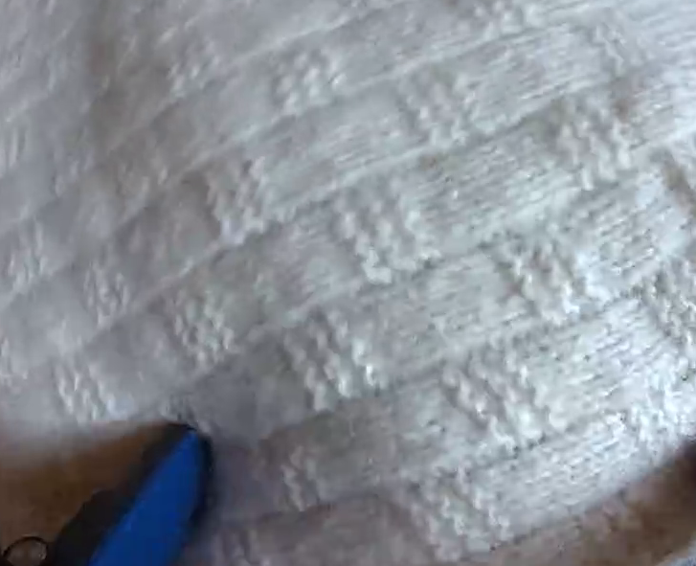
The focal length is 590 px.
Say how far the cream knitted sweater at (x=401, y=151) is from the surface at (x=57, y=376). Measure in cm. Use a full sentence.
The direct distance between the cream knitted sweater at (x=401, y=151) and the surface at (x=57, y=376) works out to 8.9 cm.
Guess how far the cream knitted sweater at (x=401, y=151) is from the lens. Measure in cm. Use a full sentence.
Seen from the camera, the cream knitted sweater at (x=401, y=151) lies at a depth of 10.9 cm.
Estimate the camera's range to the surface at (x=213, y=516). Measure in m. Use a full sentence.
From where the picture was taken, the surface at (x=213, y=516) is about 0.108 m away.
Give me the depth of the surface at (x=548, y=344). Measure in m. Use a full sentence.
Looking through the camera, the surface at (x=548, y=344) is about 0.100 m away.
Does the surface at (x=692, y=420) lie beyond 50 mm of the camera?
Yes.
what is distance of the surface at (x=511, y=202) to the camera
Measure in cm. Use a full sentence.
The surface at (x=511, y=202) appears at a camera distance of 10.6 cm.
